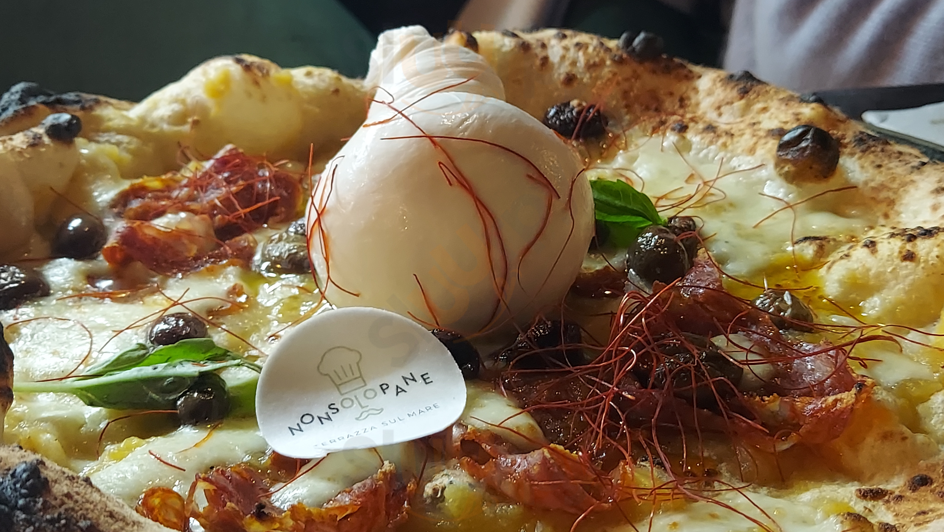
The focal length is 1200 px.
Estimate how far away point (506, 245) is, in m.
0.314
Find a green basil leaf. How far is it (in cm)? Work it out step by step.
Location: (133, 385)
Opposite edges: (14, 391), (243, 362)
Apparent size = √((243 - 14)² + (391 - 362)²) = 231 px
Physical size ≈ 5.9 cm
Depth = focal length · physical size / apparent size = 1200 · 5.9 / 231 = 30.6 cm
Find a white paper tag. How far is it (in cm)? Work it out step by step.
Location: (356, 384)
Opposite edges: (256, 399), (458, 369)
Apparent size = √((458 - 256)² + (399 - 369)²) = 204 px
Physical size ≈ 5.0 cm
Depth = focal length · physical size / apparent size = 1200 · 5.0 / 204 = 29.4 cm
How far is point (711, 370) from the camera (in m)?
0.308
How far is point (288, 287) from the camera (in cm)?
36.7
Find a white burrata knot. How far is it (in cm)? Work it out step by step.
Location: (449, 196)
Opposite edges: (381, 35), (509, 324)
Apparent size = √((509 - 381)² + (324 - 35)²) = 316 px
Physical size ≈ 8.4 cm
Depth = focal length · physical size / apparent size = 1200 · 8.4 / 316 = 31.9 cm
